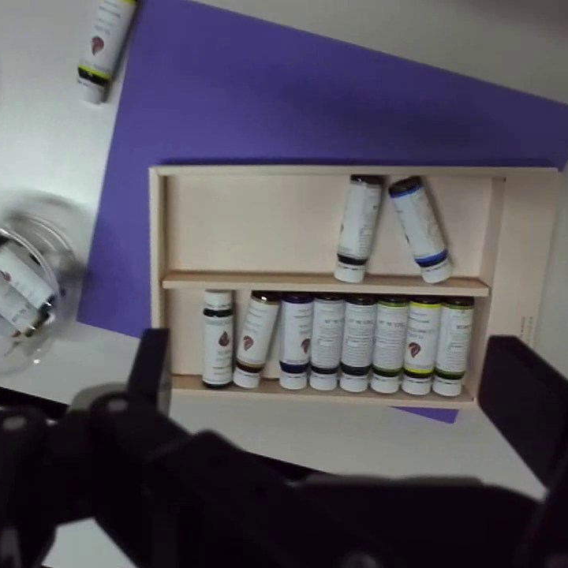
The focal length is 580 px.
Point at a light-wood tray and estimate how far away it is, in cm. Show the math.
Position in the image: (244, 218)
Edges: (151, 283), (541, 288)
Size in pixels = √((541 − 151)² + (288 − 283)²) = 390 px
Actual size ≈ 28.9 cm
Depth = focal length × actual size ÷ size in pixels = 580 × 28.9 ÷ 390 = 43.0 cm
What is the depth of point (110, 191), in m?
0.449
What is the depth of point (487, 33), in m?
0.405
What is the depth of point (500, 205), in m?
0.414
